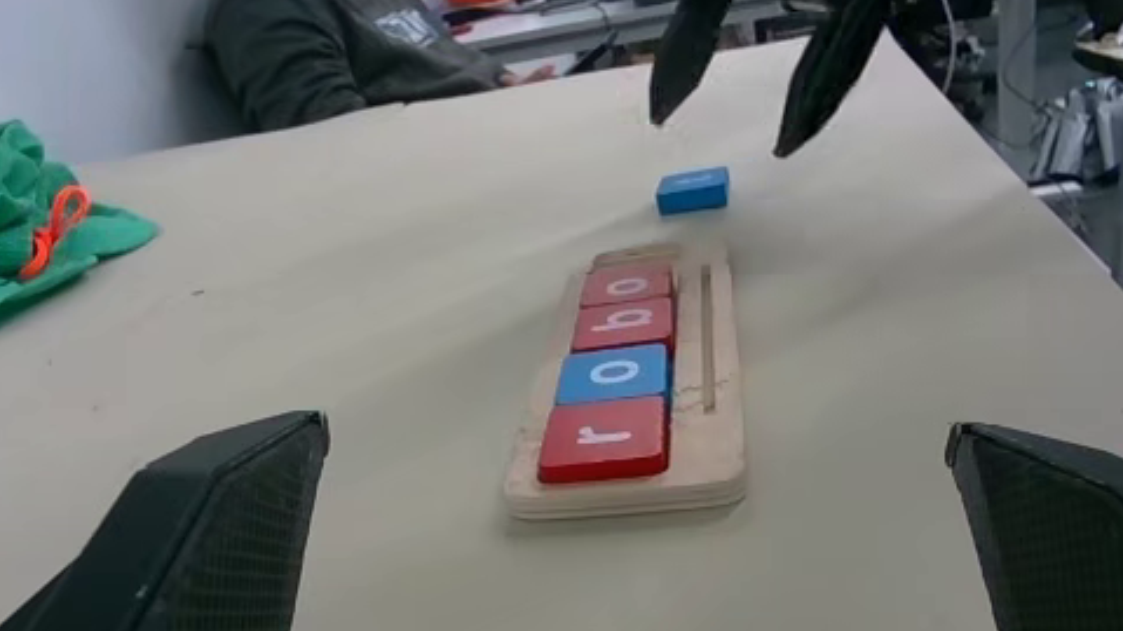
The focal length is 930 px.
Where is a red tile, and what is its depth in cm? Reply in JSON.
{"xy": [596, 439], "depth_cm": 22.5}
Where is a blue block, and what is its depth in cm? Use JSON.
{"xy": [629, 374], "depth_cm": 25.1}
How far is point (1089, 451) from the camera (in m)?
0.08
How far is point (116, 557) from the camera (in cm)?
6.6
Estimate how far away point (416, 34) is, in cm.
125.4
